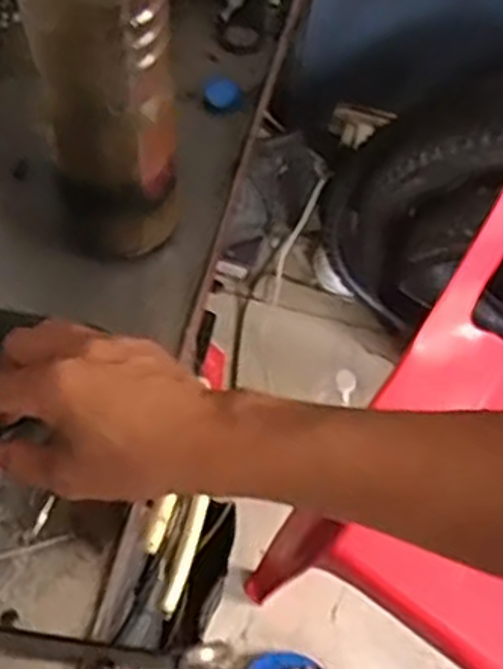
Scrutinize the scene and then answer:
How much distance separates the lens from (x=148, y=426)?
1.483 feet

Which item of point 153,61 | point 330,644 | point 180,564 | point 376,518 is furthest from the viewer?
point 330,644

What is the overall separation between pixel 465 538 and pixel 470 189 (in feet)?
2.658

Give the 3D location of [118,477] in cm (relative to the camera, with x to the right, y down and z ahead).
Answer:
(-6.7, 7.2, 46.1)

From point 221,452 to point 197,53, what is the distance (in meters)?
0.421

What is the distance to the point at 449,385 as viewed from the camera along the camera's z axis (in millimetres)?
1067

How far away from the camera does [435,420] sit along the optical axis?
0.447 meters

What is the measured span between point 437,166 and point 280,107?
1.130 feet

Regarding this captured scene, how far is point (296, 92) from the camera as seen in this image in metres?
1.395

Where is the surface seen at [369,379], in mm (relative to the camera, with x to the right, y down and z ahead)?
(199, 74, 1547)

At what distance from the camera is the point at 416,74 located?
1329 mm

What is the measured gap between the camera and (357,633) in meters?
1.362

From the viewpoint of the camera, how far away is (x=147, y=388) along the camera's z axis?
46.3cm

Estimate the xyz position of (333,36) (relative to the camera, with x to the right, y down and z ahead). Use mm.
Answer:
(121, -440, 1299)

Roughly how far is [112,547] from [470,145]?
76.3 centimetres

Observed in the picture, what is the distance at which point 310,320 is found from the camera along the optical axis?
1580 mm

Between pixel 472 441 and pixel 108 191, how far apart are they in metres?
0.284

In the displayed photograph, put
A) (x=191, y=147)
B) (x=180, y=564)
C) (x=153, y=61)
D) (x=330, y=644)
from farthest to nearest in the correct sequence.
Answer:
(x=330, y=644) > (x=180, y=564) > (x=191, y=147) > (x=153, y=61)

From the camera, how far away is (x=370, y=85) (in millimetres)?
1361

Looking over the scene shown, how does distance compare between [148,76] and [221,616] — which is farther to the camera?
[221,616]

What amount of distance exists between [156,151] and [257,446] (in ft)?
0.714

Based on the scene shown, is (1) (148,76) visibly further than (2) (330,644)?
No
